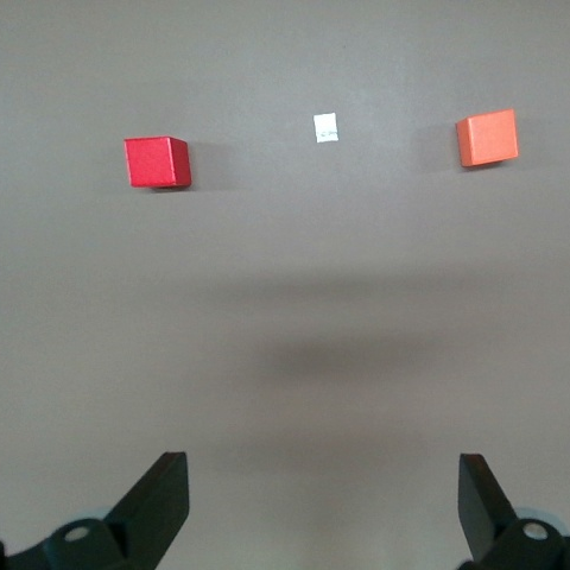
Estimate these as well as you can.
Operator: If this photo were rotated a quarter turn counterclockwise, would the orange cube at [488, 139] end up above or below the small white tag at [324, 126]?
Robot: Above
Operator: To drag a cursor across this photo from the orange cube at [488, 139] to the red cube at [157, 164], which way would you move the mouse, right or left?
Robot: Left
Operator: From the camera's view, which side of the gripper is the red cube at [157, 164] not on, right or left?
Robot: Right
